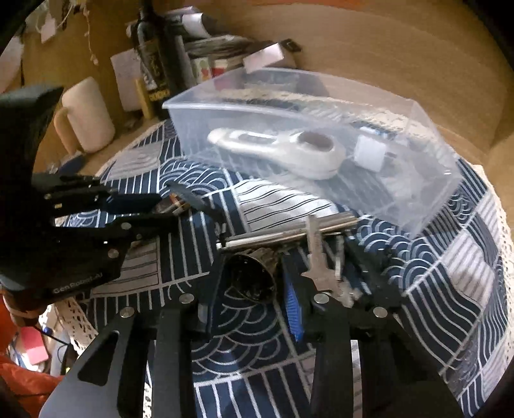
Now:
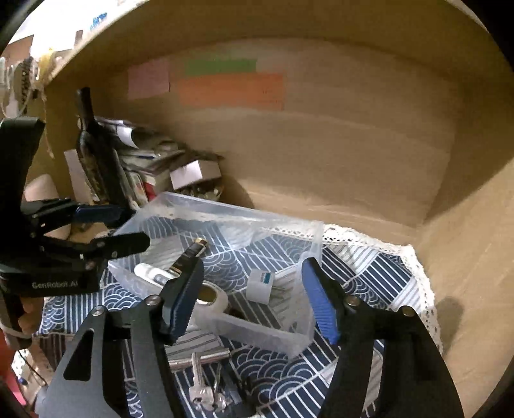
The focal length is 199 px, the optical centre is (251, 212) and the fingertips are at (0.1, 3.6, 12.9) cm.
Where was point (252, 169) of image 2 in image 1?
[331, 63]
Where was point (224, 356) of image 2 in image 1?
[351, 222]
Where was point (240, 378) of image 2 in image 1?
[369, 256]
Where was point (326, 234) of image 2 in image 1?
[410, 129]
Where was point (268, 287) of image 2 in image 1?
[382, 149]
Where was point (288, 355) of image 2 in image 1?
[410, 232]
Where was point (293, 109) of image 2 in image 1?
[369, 9]
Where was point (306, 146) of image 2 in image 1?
[383, 47]
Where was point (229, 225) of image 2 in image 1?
[313, 108]
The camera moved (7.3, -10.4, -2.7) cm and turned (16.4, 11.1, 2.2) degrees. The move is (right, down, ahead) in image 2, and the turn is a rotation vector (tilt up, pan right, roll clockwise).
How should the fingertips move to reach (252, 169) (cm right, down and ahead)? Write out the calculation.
Same point in image 1: (331, 63)
Lens distortion: too large to triangulate
Depth ≈ 37.0 cm
Right of the camera ≈ 0.1 cm
Down from the camera ≈ -8.2 cm
Offset = (right, down, depth) - fingertips = (0.1, -8.2, 37.0) - (0.1, 3.6, 12.9) = (0.0, -11.8, 24.1) cm
Is that point where the fingertips would close? no
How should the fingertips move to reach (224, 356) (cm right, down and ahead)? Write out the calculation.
Same point in image 1: (351, 222)
Lens distortion: too large to triangulate
Depth ≈ 16.8 cm
Right of the camera ≈ -2.9 cm
Down from the camera ≈ 15.1 cm
Offset = (right, down, depth) - fingertips = (-2.9, 15.1, 16.8) - (0.1, 3.6, 12.9) = (-3.0, 11.5, 3.9) cm
Is that point where the fingertips would close? no
